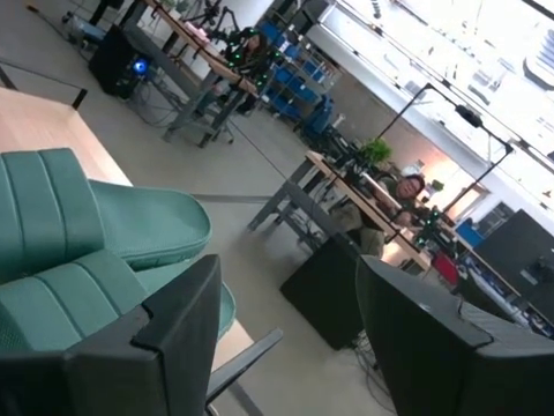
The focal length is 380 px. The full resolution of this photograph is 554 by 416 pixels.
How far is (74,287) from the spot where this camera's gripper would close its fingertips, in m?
0.156

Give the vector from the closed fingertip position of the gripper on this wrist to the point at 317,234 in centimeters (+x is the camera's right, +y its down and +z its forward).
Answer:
(34.1, 20.3, 314.1)

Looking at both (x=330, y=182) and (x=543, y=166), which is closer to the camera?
(x=330, y=182)

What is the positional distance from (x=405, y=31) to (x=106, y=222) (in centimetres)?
477.4

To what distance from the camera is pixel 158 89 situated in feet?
11.364

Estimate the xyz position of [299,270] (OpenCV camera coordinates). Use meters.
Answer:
(0.157, 0.446, 2.696)

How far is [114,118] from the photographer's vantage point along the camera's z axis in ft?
9.630

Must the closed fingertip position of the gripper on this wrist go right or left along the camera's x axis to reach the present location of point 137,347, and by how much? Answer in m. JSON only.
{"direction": "left", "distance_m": 0.028}

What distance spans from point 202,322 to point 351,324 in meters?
2.626

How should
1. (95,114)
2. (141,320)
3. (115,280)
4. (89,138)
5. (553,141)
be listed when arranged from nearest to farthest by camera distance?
(141,320) → (115,280) → (89,138) → (95,114) → (553,141)

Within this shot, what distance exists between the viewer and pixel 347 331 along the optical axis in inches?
100.50

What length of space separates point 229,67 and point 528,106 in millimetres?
2995

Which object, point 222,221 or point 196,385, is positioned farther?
point 222,221

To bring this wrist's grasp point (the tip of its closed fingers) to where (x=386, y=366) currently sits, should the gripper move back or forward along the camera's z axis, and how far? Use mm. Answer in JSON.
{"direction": "back", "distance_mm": 20}

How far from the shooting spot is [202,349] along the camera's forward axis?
8.0cm

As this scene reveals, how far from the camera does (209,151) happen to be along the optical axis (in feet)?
12.776

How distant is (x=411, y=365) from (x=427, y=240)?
3221 millimetres

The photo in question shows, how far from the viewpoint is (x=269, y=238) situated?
3296 mm

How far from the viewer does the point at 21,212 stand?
224mm

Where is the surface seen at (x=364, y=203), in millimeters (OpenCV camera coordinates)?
(659, -32, 2890)

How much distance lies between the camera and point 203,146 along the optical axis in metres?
3.908

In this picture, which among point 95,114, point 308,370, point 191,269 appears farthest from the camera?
point 95,114

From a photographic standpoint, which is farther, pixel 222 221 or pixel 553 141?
pixel 553 141

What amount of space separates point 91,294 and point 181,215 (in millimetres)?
160

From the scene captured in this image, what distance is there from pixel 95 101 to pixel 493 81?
3868 millimetres

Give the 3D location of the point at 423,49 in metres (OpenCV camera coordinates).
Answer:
(1.637, -1.784, 4.253)

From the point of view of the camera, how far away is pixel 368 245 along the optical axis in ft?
9.700
